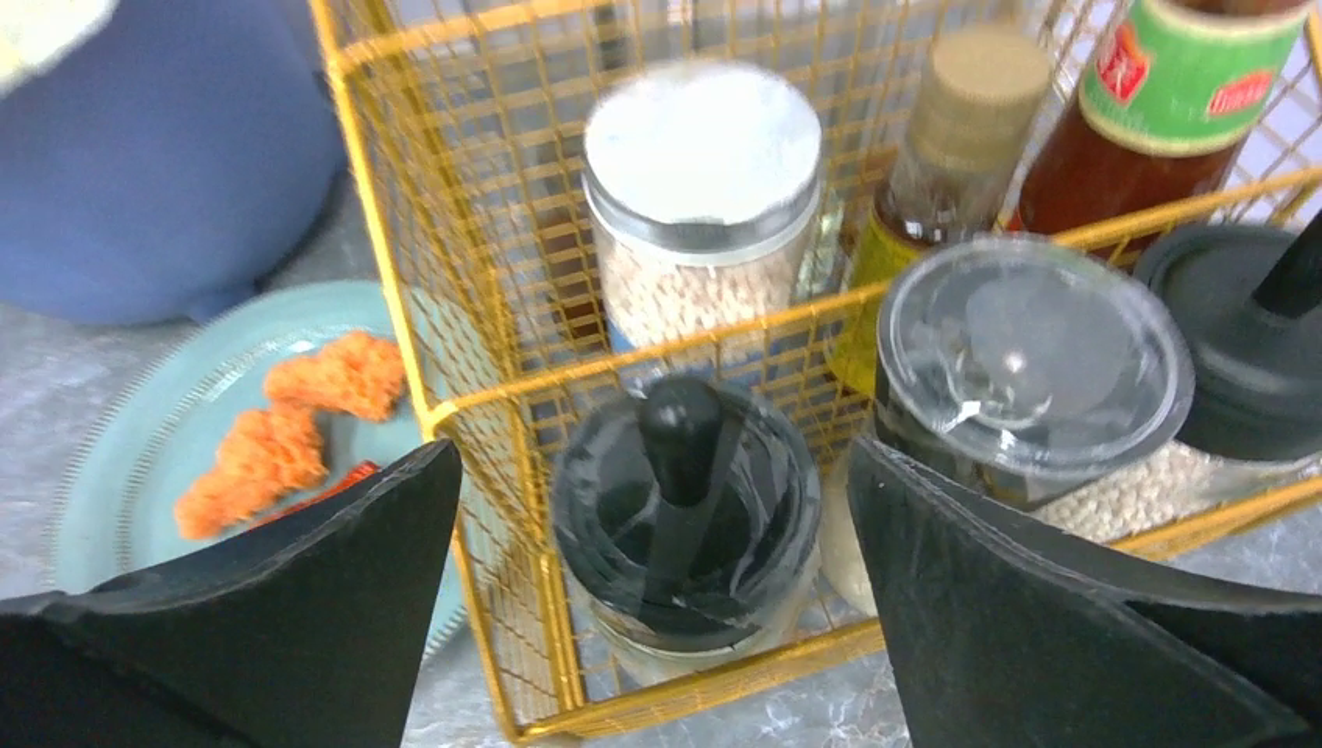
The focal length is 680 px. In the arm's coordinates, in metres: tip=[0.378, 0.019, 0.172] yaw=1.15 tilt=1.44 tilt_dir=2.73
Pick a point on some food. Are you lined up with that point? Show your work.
Food: pixel (346, 381)
Spot straight below the gripper: (651, 453)
Offset right in the image: about -0.150 m
Offset up in the image: about 0.098 m
Image right, in the arm's axes = (cos(yaw), sin(yaw)) = (cos(1.15), sin(1.15)) = (0.408, 0.913)
Image up, in the arm's axes = (-sin(yaw), cos(yaw)) = (-0.913, 0.408)
Move = offset right * image right + offset up * image up = -0.150 * (0.408, 0.913) + 0.098 * (-0.913, 0.408) = (-0.151, -0.097) m
Target = tip + move = (0.378, 0.019) + (-0.151, -0.097) = (0.227, -0.078) m
Distance to move = sqrt((-0.151)^2 + (-0.097)^2) = 0.179 m
Lined up (within 0.02 m)? 0.179 >= 0.02, so no
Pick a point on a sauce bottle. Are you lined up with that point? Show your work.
Sauce bottle: pixel (1163, 112)
Spot straight below the gripper: (651, 453)
Offset right in the image: about 0.133 m
Offset up in the image: about 0.084 m
Image right, in the arm's axes = (cos(yaw), sin(yaw)) = (cos(1.15), sin(1.15)) = (0.408, 0.913)
Image up, in the arm's axes = (-sin(yaw), cos(yaw)) = (-0.913, 0.408)
Move = offset right * image right + offset up * image up = 0.133 * (0.408, 0.913) + 0.084 * (-0.913, 0.408) = (-0.022, 0.156) m
Target = tip + move = (0.378, 0.019) + (-0.022, 0.156) = (0.356, 0.175) m
Distance to move = sqrt((-0.022)^2 + 0.156^2) = 0.158 m
Lined up (within 0.02 m)? 0.158 >= 0.02, so no
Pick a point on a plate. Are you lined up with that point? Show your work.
Plate: pixel (148, 448)
Spot straight below the gripper: (651, 453)
Offset right in the image: about -0.258 m
Offset up in the image: about 0.080 m
Image right, in the arm's axes = (cos(yaw), sin(yaw)) = (cos(1.15), sin(1.15)) = (0.408, 0.913)
Image up, in the arm's axes = (-sin(yaw), cos(yaw)) = (-0.913, 0.408)
Move = offset right * image right + offset up * image up = -0.258 * (0.408, 0.913) + 0.080 * (-0.913, 0.408) = (-0.178, -0.203) m
Target = tip + move = (0.378, 0.019) + (-0.178, -0.203) = (0.200, -0.184) m
Distance to move = sqrt((-0.178)^2 + (-0.203)^2) = 0.270 m
Lined up (within 0.02 m)? 0.270 >= 0.02, so no
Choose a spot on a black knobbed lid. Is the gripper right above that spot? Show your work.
Black knobbed lid: pixel (1232, 276)
Spot straight below the gripper: (651, 453)
Offset right in the image: about 0.148 m
Offset up in the image: about 0.046 m
Image right, in the arm's axes = (cos(yaw), sin(yaw)) = (cos(1.15), sin(1.15)) = (0.408, 0.913)
Image up, in the arm's axes = (-sin(yaw), cos(yaw)) = (-0.913, 0.408)
Move = offset right * image right + offset up * image up = 0.148 * (0.408, 0.913) + 0.046 * (-0.913, 0.408) = (0.018, 0.154) m
Target = tip + move = (0.378, 0.019) + (0.018, 0.154) = (0.396, 0.173) m
Distance to move = sqrt(0.018^2 + 0.154^2) = 0.155 m
Lined up (within 0.02 m)? 0.155 >= 0.02, so no
